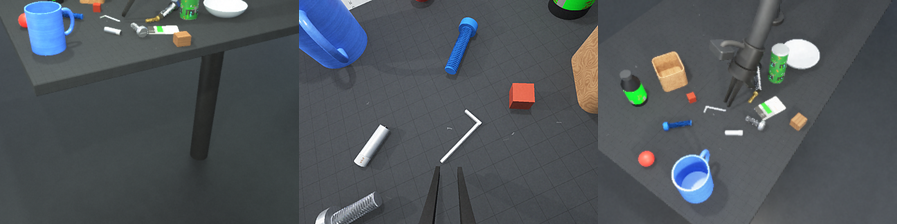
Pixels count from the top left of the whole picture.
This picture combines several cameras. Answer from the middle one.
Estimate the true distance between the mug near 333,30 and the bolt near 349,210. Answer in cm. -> 21.1 cm
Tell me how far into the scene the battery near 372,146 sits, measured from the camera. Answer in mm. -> 203 mm
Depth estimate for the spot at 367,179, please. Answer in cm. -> 20.4 cm
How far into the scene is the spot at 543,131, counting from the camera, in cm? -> 19.5 cm
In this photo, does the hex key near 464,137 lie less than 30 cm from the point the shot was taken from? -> Yes
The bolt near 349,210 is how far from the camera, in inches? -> 6.8 in
